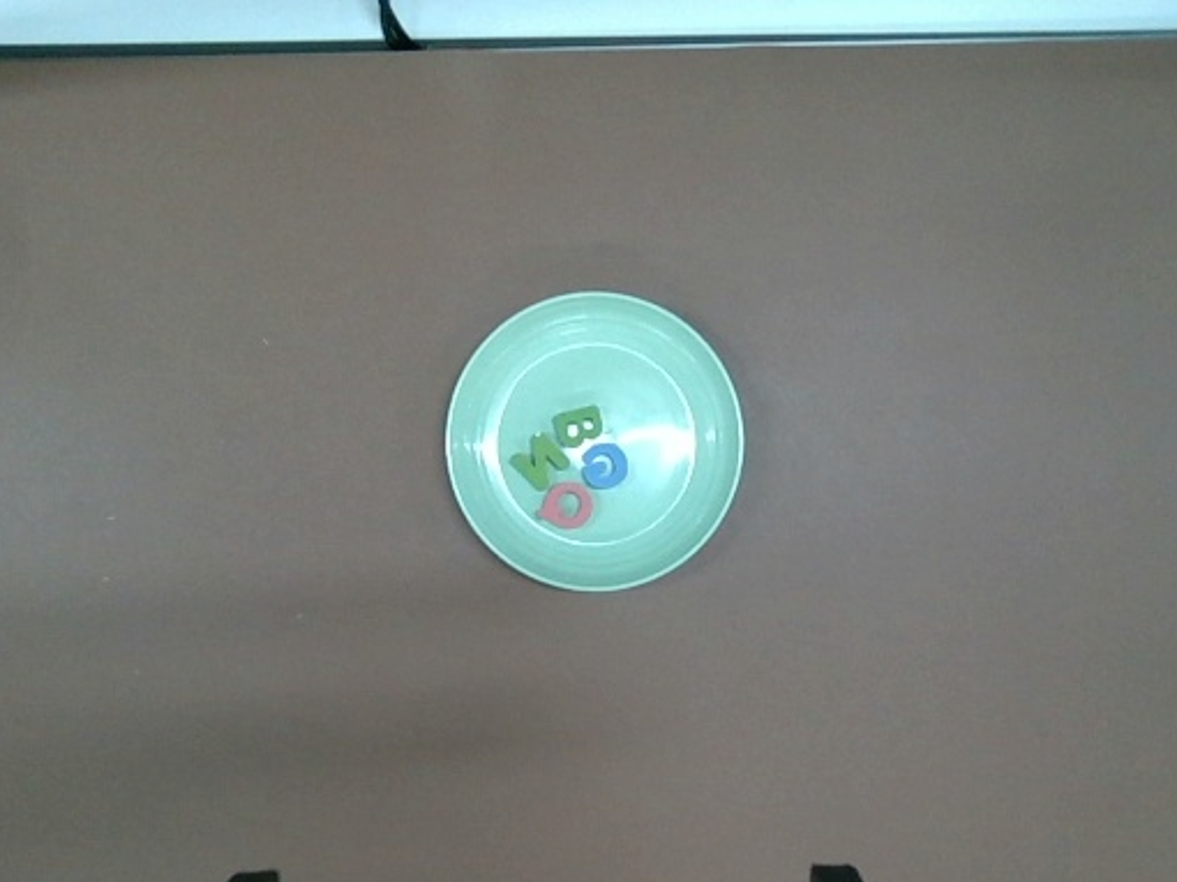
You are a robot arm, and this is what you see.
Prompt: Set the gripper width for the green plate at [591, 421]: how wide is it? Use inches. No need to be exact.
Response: 8 in

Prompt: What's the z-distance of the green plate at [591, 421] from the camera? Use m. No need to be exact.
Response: 0.61 m

